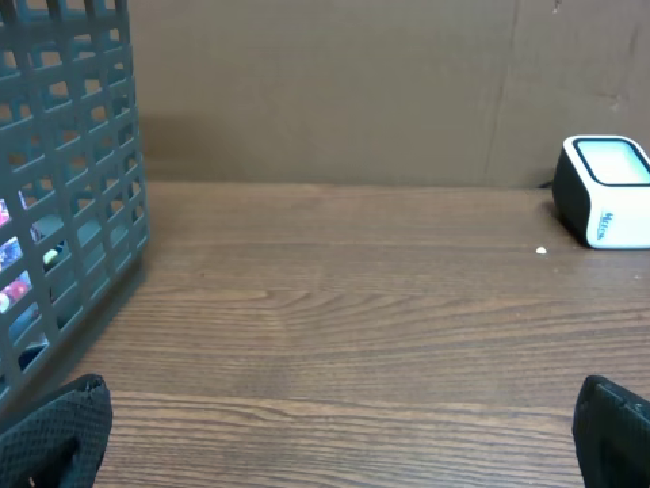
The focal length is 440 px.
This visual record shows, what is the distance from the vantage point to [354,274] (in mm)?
431

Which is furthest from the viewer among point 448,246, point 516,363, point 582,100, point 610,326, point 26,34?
point 582,100

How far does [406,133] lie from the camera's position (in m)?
0.586

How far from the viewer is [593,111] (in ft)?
1.805

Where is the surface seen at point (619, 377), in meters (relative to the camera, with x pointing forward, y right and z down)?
(0.310, 0.214, 0.097)

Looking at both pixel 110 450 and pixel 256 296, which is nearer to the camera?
pixel 110 450

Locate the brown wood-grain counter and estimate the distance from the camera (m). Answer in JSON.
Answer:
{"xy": [348, 312], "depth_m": 0.381}

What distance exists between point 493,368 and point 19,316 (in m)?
0.311

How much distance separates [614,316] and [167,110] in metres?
0.573

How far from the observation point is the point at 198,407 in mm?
297

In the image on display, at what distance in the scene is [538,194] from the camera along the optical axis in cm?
58.5

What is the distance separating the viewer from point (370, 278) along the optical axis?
16.67 inches

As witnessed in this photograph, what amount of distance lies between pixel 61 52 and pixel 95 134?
0.057m

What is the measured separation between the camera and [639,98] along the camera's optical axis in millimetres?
537

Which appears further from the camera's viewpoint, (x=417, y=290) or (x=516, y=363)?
(x=417, y=290)

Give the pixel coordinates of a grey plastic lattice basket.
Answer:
(25, 204)

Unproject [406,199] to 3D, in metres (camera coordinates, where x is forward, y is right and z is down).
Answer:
(0.575, 0.108, -0.058)

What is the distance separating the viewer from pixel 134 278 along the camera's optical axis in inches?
16.64

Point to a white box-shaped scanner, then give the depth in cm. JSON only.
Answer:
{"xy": [618, 197], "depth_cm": 43.5}

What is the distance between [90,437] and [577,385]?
1.055 feet
